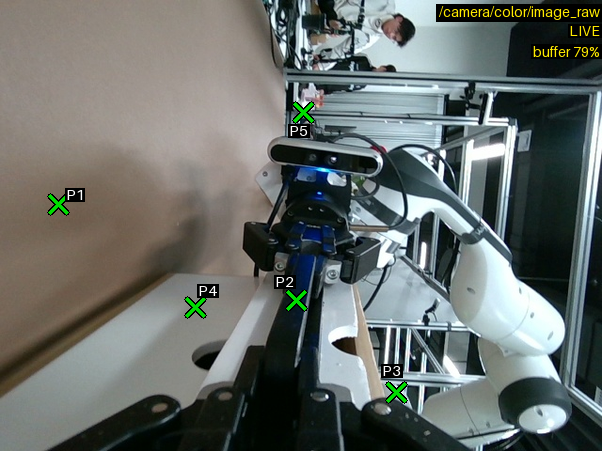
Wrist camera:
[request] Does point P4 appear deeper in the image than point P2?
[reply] yes
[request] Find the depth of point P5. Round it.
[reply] 198 centimeters
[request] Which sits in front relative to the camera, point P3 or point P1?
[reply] point P1
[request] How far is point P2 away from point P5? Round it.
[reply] 193 centimeters
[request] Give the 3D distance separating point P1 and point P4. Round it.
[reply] 13 centimeters
